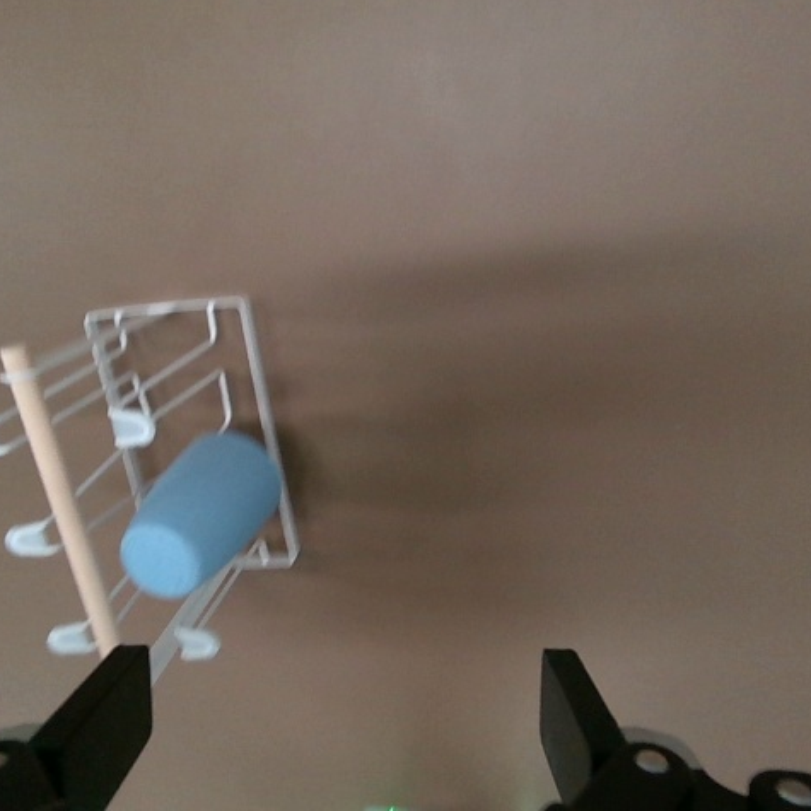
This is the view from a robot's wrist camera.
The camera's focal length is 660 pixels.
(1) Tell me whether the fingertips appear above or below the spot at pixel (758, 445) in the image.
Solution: In the image, the fingertips are below the spot at pixel (758, 445).
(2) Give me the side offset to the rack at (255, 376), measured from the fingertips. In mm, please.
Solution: Should be 94 millimetres to the left.
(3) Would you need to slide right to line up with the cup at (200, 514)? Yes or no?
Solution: No
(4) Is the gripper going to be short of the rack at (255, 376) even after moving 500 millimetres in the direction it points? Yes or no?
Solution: No
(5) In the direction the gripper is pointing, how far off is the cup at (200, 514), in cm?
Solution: About 25.3 centimetres, forward only.
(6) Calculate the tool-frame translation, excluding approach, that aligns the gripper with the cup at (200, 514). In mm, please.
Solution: Go 111 millimetres to the left and 27 millimetres down.
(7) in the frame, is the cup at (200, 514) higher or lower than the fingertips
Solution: In the frame, the cup at (200, 514) appears higher than the fingertips.
